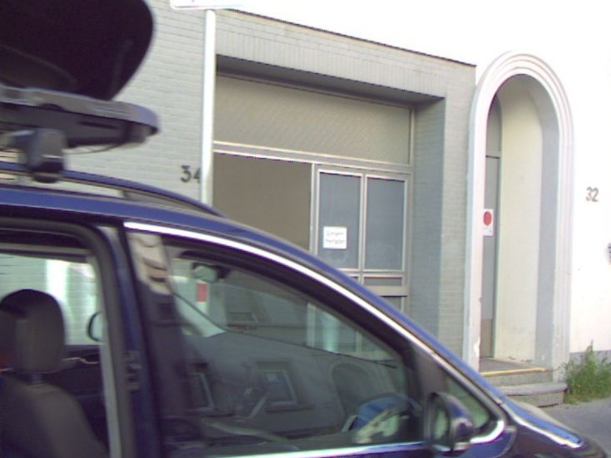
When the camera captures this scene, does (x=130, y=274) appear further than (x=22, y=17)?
No

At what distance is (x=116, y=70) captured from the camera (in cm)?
255

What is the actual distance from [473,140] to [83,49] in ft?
21.5

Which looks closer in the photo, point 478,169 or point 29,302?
point 29,302

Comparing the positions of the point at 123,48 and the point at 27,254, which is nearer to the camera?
the point at 27,254

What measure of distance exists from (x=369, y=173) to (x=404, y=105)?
0.78m

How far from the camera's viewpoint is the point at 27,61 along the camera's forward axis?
260 cm

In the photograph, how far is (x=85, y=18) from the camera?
2531mm

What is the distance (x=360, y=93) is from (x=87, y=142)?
6358mm

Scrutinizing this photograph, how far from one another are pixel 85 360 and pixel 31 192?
5.70 feet

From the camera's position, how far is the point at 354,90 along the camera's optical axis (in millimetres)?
8135

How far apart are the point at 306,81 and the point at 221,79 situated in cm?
90

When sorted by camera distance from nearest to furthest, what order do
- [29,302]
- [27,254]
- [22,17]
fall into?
[27,254], [29,302], [22,17]

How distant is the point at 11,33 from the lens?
2.64 metres

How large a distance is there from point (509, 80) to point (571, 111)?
0.75 meters

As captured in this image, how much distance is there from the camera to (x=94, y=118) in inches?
81.2

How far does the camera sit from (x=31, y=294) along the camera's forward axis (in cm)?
193

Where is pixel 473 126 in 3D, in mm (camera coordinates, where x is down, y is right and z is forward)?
(-980, 1633, 8776)

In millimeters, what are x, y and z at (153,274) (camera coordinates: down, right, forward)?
(101, -355, 1872)

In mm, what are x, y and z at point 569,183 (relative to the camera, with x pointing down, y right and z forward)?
(-476, 2883, 9980)

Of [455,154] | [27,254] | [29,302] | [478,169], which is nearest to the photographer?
[27,254]

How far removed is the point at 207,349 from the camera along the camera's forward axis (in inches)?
151

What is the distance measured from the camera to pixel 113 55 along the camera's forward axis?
2527mm
